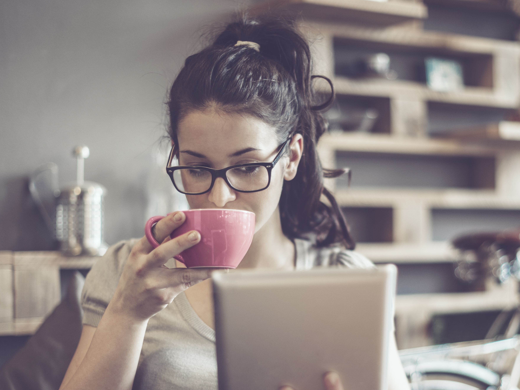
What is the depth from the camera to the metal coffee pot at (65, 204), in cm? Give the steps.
Edges: (52, 162), (90, 255)
Real size across the line of sight ~ 27.3 cm
Size in pixels = sqrt((90 - 52)**2 + (255 - 162)**2) = 100 px
Focal length ~ 620 px
Depth = focal length * real size / size in pixels = 620 * 27.3 / 100 = 169.3 cm
